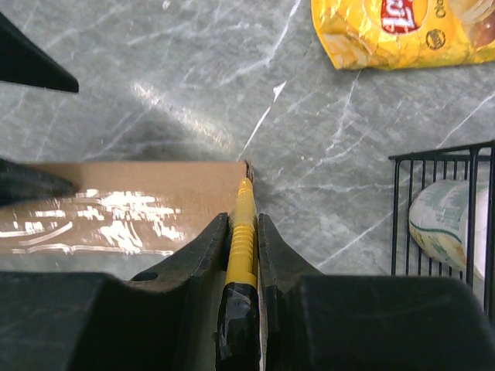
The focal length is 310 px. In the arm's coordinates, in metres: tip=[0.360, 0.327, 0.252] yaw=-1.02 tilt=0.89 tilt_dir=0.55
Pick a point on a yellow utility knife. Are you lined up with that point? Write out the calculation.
Yellow utility knife: at (242, 255)
Going straight down, the gripper lands at: (242, 221)
Gap right in the picture: about 0.002 m
Gap up in the picture: about -0.007 m
Picture right, in the arm's axes = (cos(yaw), sin(yaw)) = (cos(-1.02), sin(-1.02)) = (0.523, -0.852)
Picture up, in the arm's axes = (-sin(yaw), cos(yaw)) = (0.852, 0.523)
Move = gap right * picture right + gap up * picture up = 0.002 * (0.523, -0.852) + (-0.007) * (0.852, 0.523) = (-0.005, -0.005) m
Target = tip + move = (0.360, 0.327) + (-0.005, -0.005) = (0.355, 0.322) m
Length of the move = sqrt((-0.005)^2 + (-0.005)^2) = 0.007 m
Lined up (within 0.02 m)? 0.007 < 0.02, so yes
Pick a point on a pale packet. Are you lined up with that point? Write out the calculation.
Pale packet: at (445, 220)
Going straight down, the gripper lands at: (242, 221)
Gap right in the picture: about 0.199 m
Gap up in the picture: about -0.016 m
Picture right, in the arm's axes = (cos(yaw), sin(yaw)) = (cos(-1.02), sin(-1.02)) = (0.523, -0.852)
Picture up, in the arm's axes = (-sin(yaw), cos(yaw)) = (0.852, 0.523)
Move = gap right * picture right + gap up * picture up = 0.199 * (0.523, -0.852) + (-0.016) * (0.852, 0.523) = (0.090, -0.178) m
Target = tip + move = (0.360, 0.327) + (0.090, -0.178) = (0.450, 0.149) m
Length of the move = sqrt(0.090^2 + (-0.178)^2) = 0.199 m
Lined up (within 0.02 m)? 0.199 >= 0.02, so no
